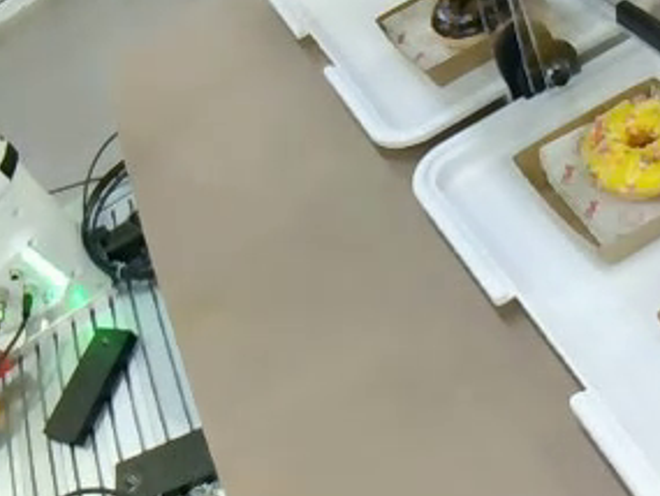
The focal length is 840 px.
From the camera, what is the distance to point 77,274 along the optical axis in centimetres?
107.5

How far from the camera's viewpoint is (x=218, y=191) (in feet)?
2.774

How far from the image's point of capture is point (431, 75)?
786mm

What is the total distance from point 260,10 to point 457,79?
39.4 centimetres

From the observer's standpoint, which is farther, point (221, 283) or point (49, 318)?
point (49, 318)

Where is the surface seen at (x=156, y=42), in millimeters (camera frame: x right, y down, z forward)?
(-247, -288, 1145)

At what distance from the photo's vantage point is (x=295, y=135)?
0.853m

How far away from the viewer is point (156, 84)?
3.473 feet

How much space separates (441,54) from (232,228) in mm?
266

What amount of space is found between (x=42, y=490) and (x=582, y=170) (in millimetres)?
666

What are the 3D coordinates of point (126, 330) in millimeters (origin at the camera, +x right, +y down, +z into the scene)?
(-244, 96, 979)

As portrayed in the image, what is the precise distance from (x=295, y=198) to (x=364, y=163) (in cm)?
7.2

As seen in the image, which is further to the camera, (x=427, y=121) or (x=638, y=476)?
(x=427, y=121)

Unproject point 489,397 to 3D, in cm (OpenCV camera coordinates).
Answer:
(10.8, 10.2, 55.8)

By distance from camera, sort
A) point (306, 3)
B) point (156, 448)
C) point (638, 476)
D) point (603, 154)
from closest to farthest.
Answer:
point (638, 476)
point (603, 154)
point (156, 448)
point (306, 3)

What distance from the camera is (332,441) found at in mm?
590

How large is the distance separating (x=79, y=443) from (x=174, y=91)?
1.436 ft

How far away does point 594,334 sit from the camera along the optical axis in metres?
0.544

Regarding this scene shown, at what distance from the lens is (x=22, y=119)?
322.9 centimetres

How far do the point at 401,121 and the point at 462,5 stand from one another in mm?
157

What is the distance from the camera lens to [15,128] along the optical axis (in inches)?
125.76

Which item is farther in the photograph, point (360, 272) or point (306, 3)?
point (306, 3)

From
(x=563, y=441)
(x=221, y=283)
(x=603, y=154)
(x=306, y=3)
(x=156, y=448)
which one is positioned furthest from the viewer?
(x=306, y=3)
